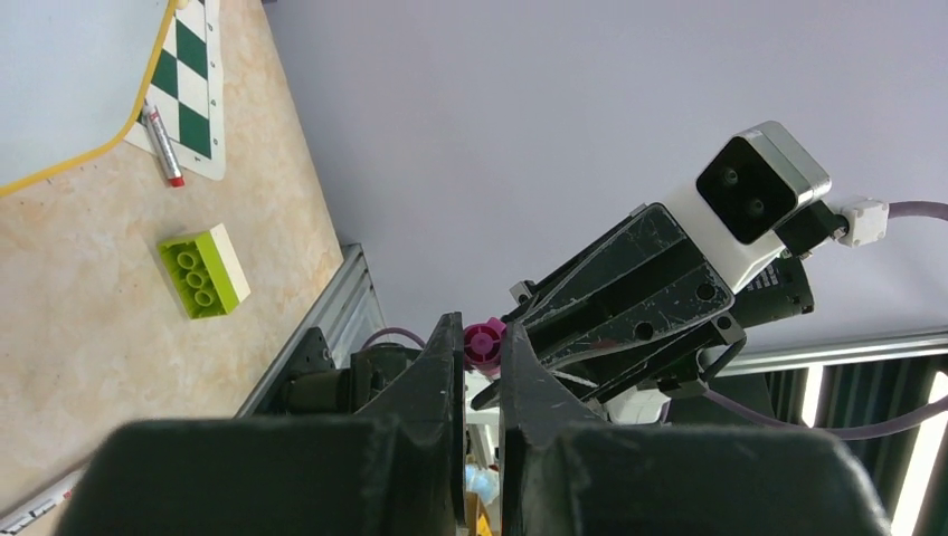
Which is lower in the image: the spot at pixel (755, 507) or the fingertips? the spot at pixel (755, 507)
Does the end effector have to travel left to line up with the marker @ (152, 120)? yes
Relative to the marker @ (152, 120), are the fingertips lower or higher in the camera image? lower
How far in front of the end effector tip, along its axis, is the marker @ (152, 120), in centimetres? 22.8 cm
